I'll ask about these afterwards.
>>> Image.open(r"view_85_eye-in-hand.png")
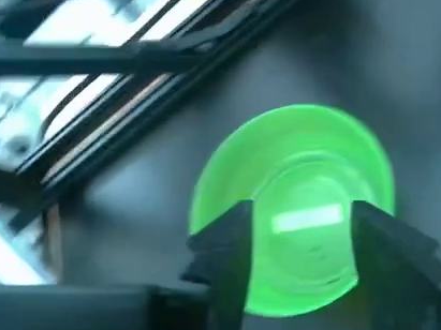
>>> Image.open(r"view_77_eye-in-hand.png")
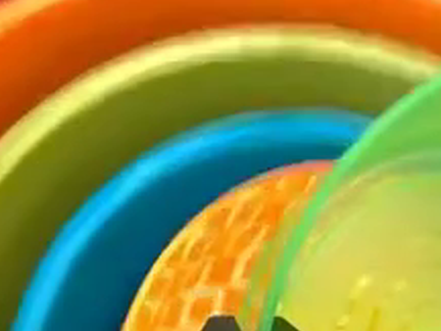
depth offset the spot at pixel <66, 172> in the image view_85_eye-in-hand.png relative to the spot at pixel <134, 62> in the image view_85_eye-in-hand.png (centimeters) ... 9.4
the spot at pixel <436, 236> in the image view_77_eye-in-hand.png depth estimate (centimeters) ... 14.3
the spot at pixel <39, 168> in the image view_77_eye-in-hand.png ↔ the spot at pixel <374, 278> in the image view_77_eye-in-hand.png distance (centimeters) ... 9.0
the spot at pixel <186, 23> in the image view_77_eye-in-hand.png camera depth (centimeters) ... 21.0
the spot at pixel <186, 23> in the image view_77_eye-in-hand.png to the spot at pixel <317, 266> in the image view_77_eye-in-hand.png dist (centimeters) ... 10.4
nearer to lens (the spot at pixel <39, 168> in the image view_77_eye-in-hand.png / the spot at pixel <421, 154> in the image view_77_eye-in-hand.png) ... spot at pixel <421, 154> in the image view_77_eye-in-hand.png
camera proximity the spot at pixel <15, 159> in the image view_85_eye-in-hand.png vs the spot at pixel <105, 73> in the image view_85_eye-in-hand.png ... spot at pixel <105, 73> in the image view_85_eye-in-hand.png
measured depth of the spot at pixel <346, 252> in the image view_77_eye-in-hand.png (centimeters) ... 13.6
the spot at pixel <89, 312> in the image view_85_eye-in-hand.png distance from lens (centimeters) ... 3.7
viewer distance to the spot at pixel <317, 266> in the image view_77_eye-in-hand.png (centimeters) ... 13.3
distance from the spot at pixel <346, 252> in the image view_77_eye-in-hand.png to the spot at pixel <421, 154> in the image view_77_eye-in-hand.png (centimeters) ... 2.5
